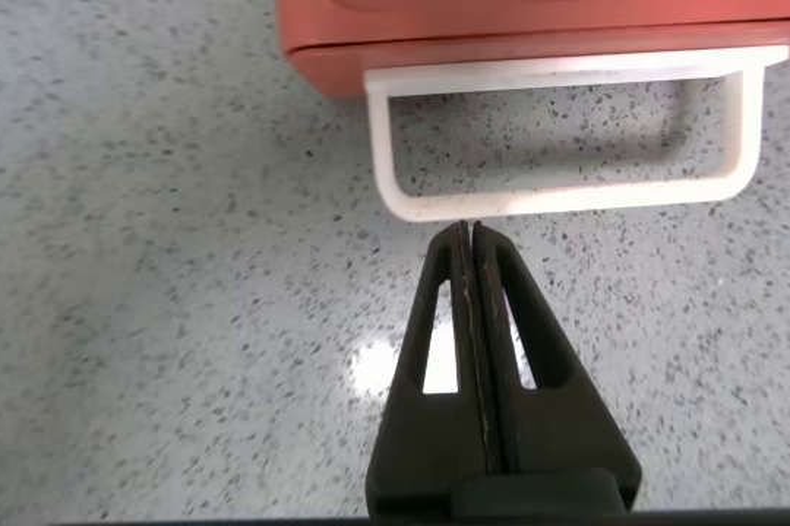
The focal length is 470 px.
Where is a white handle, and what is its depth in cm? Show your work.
Location: (736, 63)
Endpoints: (372, 147), (760, 122)
Apparent size = sqrt((760 - 372)^2 + (147 - 122)^2) = 389 px
Actual size ≈ 14.7 cm
Depth = focal length * actual size / apparent size = 470 * 14.7 / 389 = 17.8 cm
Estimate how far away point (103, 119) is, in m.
0.204
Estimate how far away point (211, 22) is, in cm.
20.1
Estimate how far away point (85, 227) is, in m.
0.211
